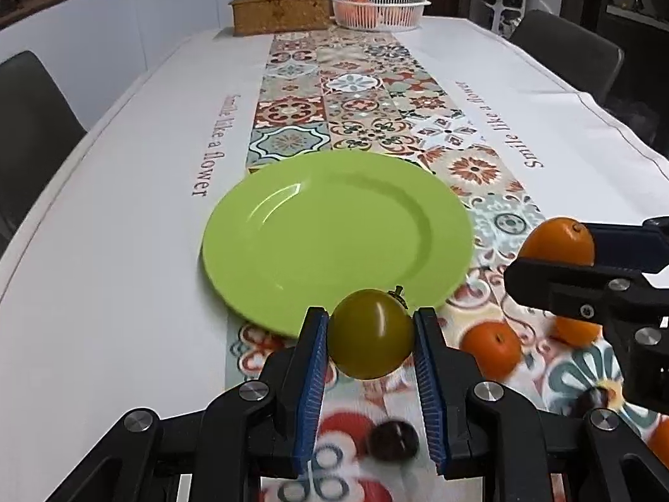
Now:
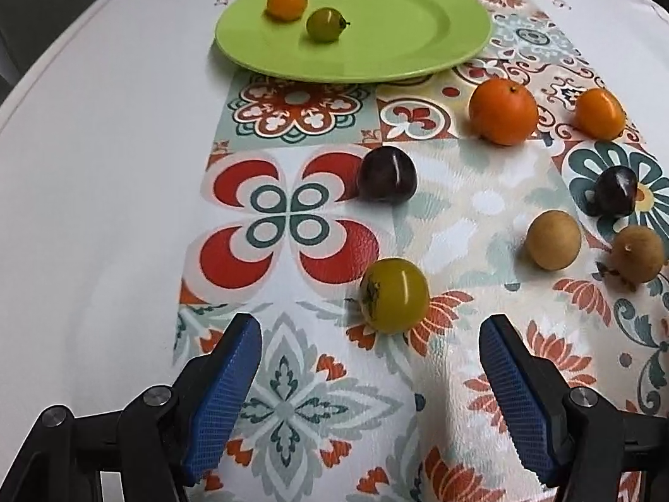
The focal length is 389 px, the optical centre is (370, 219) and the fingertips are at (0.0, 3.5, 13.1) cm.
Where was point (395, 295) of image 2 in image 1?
out of view
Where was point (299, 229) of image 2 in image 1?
[323, 489]
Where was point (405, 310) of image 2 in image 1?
out of view
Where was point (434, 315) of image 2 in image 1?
out of view
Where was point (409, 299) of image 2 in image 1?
out of view
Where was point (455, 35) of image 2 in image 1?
[437, 252]
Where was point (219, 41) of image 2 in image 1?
[206, 266]
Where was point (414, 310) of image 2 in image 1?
out of view
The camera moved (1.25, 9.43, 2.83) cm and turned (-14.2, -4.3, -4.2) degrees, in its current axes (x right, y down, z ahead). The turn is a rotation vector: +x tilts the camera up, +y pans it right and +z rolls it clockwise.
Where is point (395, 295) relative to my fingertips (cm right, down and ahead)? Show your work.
Same point in image 1: out of view, so can't triangulate
Estimated depth ≈ 13.7 cm
Right of the camera = (x - centre x) · depth / focal length = (395 - 370) · 13.7 / 389 = 0.9 cm
Down from the camera = (y - centre y) · depth / focal length = (295 - 219) · 13.7 / 389 = 2.7 cm
Offset = (right, down, depth) - fingertips = (0.9, 2.7, 13.7) - (0.0, 3.5, 13.1) = (0.9, -0.8, 0.6) cm
Between the fingers? maybe
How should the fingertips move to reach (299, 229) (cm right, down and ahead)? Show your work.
Same point in image 1: (323, 489)
Lens distortion: too large to triangulate
Estimated depth ≈ 18.0 cm
Right of the camera = (x - centre x) · depth / focal length = (299 - 370) · 18.0 / 389 = -3.3 cm
Down from the camera = (y - centre y) · depth / focal length = (229 - 219) · 18.0 / 389 = 0.5 cm
Offset = (right, down, depth) - fingertips = (-3.3, 0.5, 18.0) - (0.0, 3.5, 13.1) = (-3.3, -3.0, 4.9) cm
Between the fingers? no
